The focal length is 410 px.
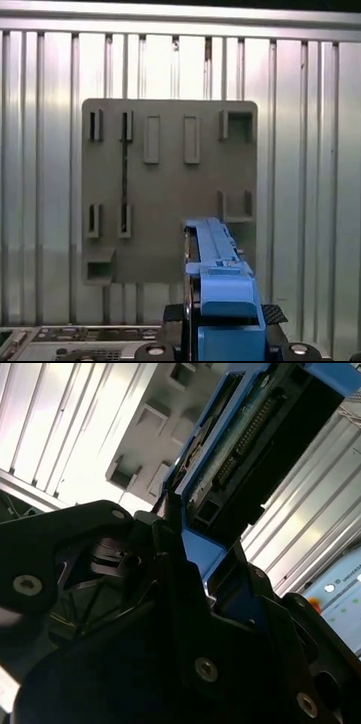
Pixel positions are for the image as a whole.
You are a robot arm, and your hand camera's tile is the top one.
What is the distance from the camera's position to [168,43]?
0.487 meters

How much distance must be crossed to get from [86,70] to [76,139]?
8.4cm

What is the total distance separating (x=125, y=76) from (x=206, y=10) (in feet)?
0.416

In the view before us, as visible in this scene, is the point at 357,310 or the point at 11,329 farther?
the point at 357,310

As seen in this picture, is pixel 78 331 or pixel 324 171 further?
pixel 324 171

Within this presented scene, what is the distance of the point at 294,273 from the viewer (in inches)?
19.95

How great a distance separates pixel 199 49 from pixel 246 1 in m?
0.948

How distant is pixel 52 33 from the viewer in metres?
0.480

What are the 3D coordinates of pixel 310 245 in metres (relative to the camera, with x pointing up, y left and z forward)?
(-0.081, -0.162, 0.506)

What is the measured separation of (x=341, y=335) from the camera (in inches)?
20.19

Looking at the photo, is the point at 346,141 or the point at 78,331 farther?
the point at 346,141

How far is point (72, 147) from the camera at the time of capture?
0.491 meters

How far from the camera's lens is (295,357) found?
0.110m

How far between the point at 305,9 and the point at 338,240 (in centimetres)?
105.7

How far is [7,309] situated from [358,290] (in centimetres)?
43.2

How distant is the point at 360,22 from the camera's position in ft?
1.614

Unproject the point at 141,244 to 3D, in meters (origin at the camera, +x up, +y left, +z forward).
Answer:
(-0.076, 0.046, 0.487)

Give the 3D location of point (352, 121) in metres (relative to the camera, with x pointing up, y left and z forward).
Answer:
(0.074, -0.216, 0.502)

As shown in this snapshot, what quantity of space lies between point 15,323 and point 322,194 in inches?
15.91

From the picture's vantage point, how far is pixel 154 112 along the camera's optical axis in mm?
472

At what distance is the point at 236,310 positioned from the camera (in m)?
0.131
